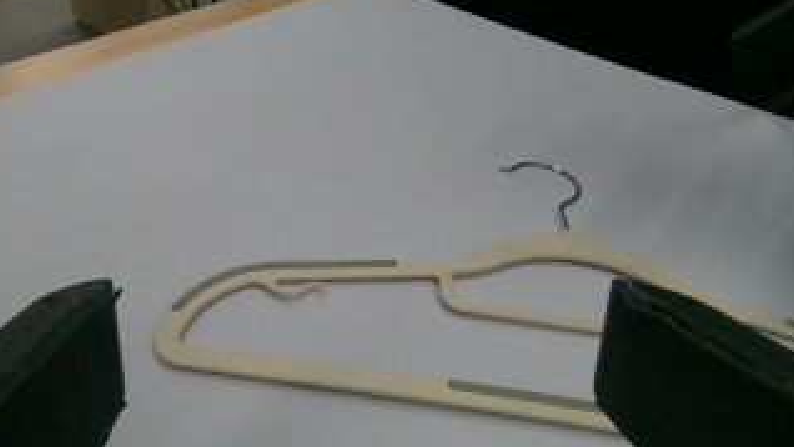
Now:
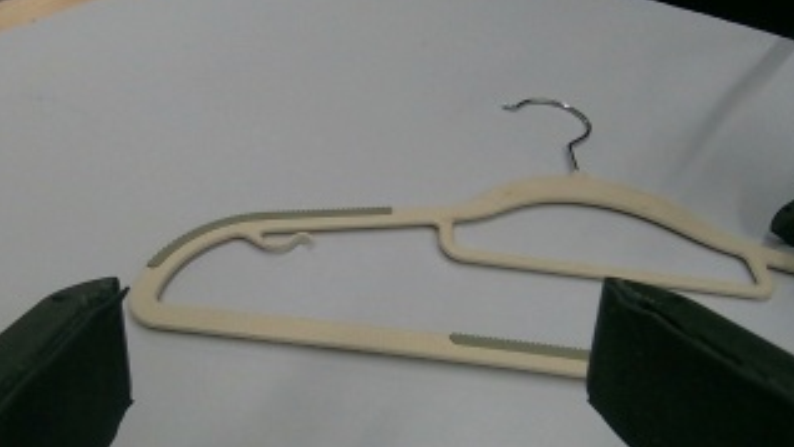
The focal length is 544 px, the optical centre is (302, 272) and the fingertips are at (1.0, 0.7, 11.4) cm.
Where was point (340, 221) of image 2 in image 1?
[349, 272]
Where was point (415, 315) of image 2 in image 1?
[417, 362]
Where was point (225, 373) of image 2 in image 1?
[242, 410]
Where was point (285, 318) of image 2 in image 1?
[298, 361]
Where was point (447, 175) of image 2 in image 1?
[447, 232]
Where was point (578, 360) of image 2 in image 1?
[569, 408]
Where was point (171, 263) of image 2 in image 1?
[192, 307]
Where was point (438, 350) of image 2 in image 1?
[437, 395]
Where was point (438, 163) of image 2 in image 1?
[439, 220]
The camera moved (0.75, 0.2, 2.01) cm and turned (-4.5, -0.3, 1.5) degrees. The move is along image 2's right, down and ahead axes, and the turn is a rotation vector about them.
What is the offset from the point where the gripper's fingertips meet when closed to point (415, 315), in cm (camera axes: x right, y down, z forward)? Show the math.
Same point in image 1: (417, 362)
Lens distortion: small
Corrected for the turn = (417, 362) rotated by (4.5, 0.3, -1.5) degrees = (421, 316)
Disparity in x = 421 − 415 = 6 px, too small to triangulate
Depth ≈ 23.3 cm
Right of the camera = (x − centre x) × depth / focal length = (415 − 302) × 23.3 / 544 = 4.8 cm
Down from the camera = (y − centre y) × depth / focal length = (315 − 272) × 23.3 / 544 = 1.8 cm
From the fingertips = (right, down, depth) − fingertips = (4.8, 1.8, 23.3) − (1.0, 0.7, 11.4) = (3.8, 1.1, 11.9) cm
Would closing now pinch that exact spot? no
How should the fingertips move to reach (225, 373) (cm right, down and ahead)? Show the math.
Same point in image 1: (242, 410)
Lens distortion: small
Corrected for the turn = (242, 410) rotated by (4.5, 0.3, -1.5) degrees = (249, 367)
Disparity in x = 249 − 225 = 24 px
Pixels from centre = 249 − 302 = -53 px
Depth = (focal length × move right − pixels from centre × move ahead) / disparity = (544 × 0.75 − (-53) × 2.01) / 24 = (408 − (-106.53)) / 24 = 514.53 / 24 = 21.4 cm
Right of the camera = (x − centre x) × depth / focal length = (225 − 302) × 21.4 / 544 = -3.0 cm
Down from the camera = (y − centre y) × depth / focal length = (373 − 272) × 21.4 / 544 = 4.0 cm
From the fingertips = (right, down, depth) − fingertips = (-3.0, 4.0, 21.4) − (1.0, 0.7, 11.4) = (-4.0, 3.3, 10.0) cm
Would closing now pinch that exact spot? no
